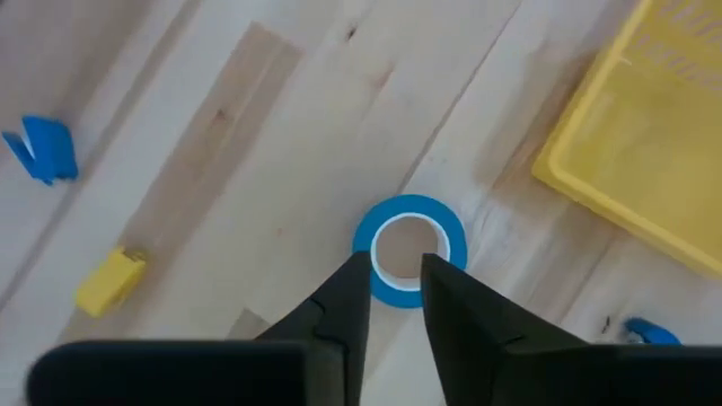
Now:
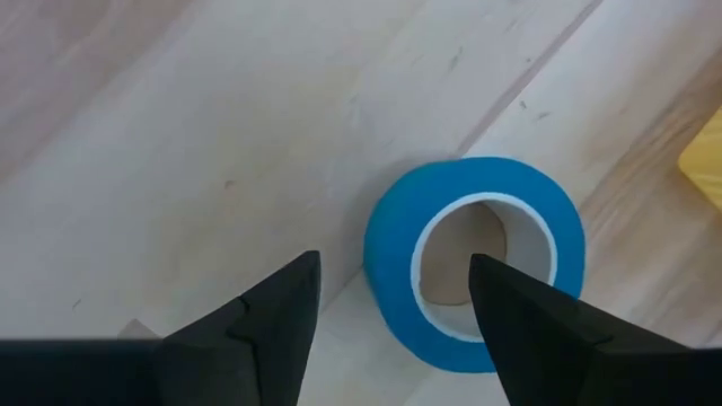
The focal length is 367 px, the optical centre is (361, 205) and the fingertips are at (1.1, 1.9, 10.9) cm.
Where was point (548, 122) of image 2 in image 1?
[448, 164]
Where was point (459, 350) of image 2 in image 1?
[396, 295]
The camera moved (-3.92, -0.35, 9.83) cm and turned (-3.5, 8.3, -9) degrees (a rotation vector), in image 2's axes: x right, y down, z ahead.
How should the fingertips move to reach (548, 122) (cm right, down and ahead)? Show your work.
Same point in image 1: (448, 164)
Lens distortion: small
Corrected for the turn = (448, 164) rotated by (3.5, -8.3, 9) degrees = (401, 152)
Parallax in x = 401 - 548 = -147 px
Pixels from centre = 401 - 361 = 40 px
Depth = (focal length · move right - pixels from centre · move ahead) / parallax = (367 · (-3.92) - 40 · 9.83) / (-147) = (-1438.64 - 393.2) / (-147) = -1831.84 / (-147) = 12.5 cm
Right of the camera = (x - centre x) · depth / focal length = (548 - 361) · 12.5 / 367 = 6.4 cm
Down from the camera = (y - centre y) · depth / focal length = (122 - 205) · 12.5 / 367 = -2.8 cm
From the fingertips = (right, down, depth) - fingertips = (6.4, -2.8, 12.5) - (1.1, 1.9, 10.9) = (5.3, -4.7, 1.6) cm
Would the fingertips close on that exact spot? no
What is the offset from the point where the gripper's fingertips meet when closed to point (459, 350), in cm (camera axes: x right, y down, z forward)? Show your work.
Same point in image 1: (396, 295)
Lens distortion: small
Corrected for the turn = (396, 295) rotated by (3.5, -8.3, 9) degrees = (330, 272)
Parallax in x = 330 - 459 = -129 px
Pixels from centre = 330 - 361 = -31 px
Depth = (focal length · move right - pixels from centre · move ahead) / parallax = (367 · (-3.92) - (-31) · 9.83) / (-129) = (-1438.64 - (-304.73)) / (-129) = -1133.91 / (-129) = 8.8 cm
Right of the camera = (x - centre x) · depth / focal length = (459 - 361) · 8.8 / 367 = 2.3 cm
Down from the camera = (y - centre y) · depth / focal length = (350 - 205) · 8.8 / 367 = 3.5 cm
From the fingertips = (right, down, depth) - fingertips = (2.3, 3.5, 8.8) - (1.1, 1.9, 10.9) = (1.2, 1.6, -2.1) cm
Would the fingertips close on that exact spot? maybe
